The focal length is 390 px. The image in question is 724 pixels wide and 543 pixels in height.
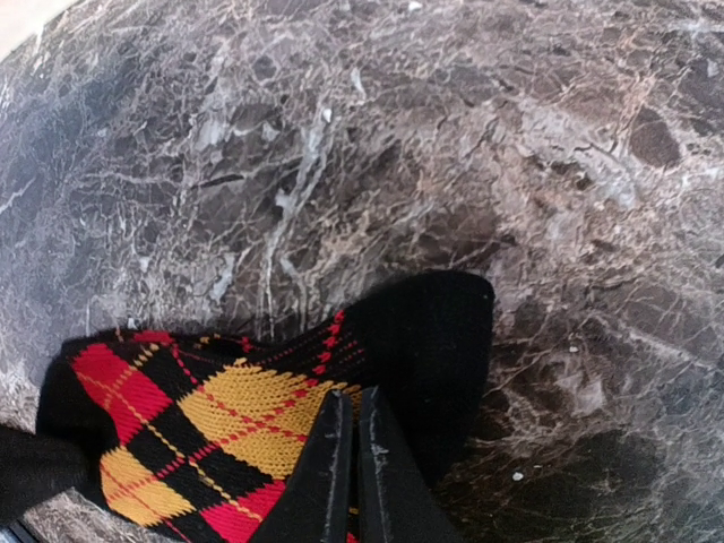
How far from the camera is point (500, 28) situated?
0.090m

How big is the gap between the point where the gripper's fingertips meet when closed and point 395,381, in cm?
1.3

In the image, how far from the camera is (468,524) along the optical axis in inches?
3.48

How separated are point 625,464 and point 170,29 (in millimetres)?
222

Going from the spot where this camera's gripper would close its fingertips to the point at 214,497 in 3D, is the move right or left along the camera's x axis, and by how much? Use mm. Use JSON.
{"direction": "left", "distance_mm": 42}

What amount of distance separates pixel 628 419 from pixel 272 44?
154mm

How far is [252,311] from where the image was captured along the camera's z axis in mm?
111

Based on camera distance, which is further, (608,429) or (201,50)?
(201,50)

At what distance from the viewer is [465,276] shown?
9.1cm

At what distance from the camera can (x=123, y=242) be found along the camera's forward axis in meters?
0.132

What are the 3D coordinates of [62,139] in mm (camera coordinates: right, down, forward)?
(-149, -69, 154)

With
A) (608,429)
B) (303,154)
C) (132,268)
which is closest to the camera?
(608,429)

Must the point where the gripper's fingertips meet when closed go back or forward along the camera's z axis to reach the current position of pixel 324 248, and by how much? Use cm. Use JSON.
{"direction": "forward", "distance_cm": 2.4}

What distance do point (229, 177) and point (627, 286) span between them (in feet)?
0.385

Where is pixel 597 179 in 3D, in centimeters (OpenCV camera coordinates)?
(6.2, -2.3, 8.2)

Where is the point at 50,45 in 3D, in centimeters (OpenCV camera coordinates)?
(-20.2, -15.2, 17.5)

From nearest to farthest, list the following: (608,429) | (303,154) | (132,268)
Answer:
(608,429), (303,154), (132,268)

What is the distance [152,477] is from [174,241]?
0.268 ft

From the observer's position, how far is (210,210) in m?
0.118

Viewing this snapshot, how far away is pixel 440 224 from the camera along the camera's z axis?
0.310 feet

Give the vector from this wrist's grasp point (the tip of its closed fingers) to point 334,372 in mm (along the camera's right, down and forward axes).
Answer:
(-5, -6, 9)

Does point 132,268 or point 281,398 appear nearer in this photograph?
point 281,398

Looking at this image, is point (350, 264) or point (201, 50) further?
point (201, 50)

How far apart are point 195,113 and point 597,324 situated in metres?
0.141

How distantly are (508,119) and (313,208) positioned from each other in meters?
0.058

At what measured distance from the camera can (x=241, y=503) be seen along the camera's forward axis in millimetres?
95

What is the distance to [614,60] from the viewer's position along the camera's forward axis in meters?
0.079
